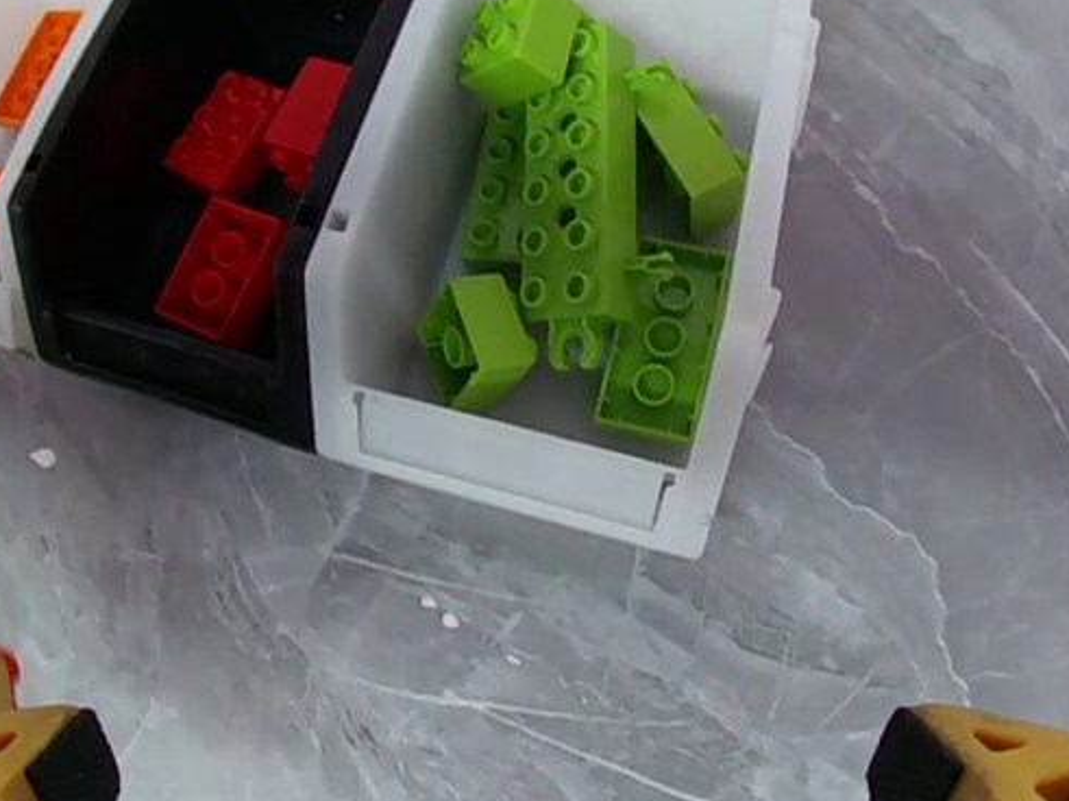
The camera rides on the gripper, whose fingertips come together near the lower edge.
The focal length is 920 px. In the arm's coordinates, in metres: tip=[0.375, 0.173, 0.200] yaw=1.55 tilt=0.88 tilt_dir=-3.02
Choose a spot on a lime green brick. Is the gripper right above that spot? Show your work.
Lime green brick: pixel (665, 351)
Where the gripper would land: (601, 708)
Offset right in the picture: about 0.025 m
Offset up in the picture: about 0.111 m
Picture right, in the arm's axes = (cos(yaw), sin(yaw)) = (cos(1.55), sin(1.55)) = (0.021, 1.000)
Picture up, in the arm's axes = (-sin(yaw), cos(yaw)) = (-1.000, 0.021)
Move = offset right * picture right + offset up * picture up = 0.025 * (0.021, 1.000) + 0.111 * (-1.000, 0.021) = (-0.110, 0.027) m
New position = tip + move = (0.375, 0.173) + (-0.110, 0.027) = (0.265, 0.200) m
Length of the move = sqrt((-0.110)^2 + 0.027^2) = 0.113 m
Lined up (within 0.02 m)? 0.113 >= 0.02, so no
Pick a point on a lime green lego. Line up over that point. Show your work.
Lime green lego: pixel (519, 44)
Where the gripper would land: (601, 708)
Offset right in the picture: about -0.012 m
Offset up in the picture: about 0.192 m
Picture right, in the arm's axes = (cos(yaw), sin(yaw)) = (cos(1.55), sin(1.55)) = (0.021, 1.000)
Picture up, in the arm's axes = (-sin(yaw), cos(yaw)) = (-1.000, 0.021)
Move = offset right * picture right + offset up * picture up = -0.012 * (0.021, 1.000) + 0.192 * (-1.000, 0.021) = (-0.192, -0.008) m
New position = tip + move = (0.375, 0.173) + (-0.192, -0.008) = (0.183, 0.165) m
Length of the move = sqrt((-0.192)^2 + (-0.008)^2) = 0.192 m
Already lined up (within 0.02 m)? 0.192 >= 0.02, so no
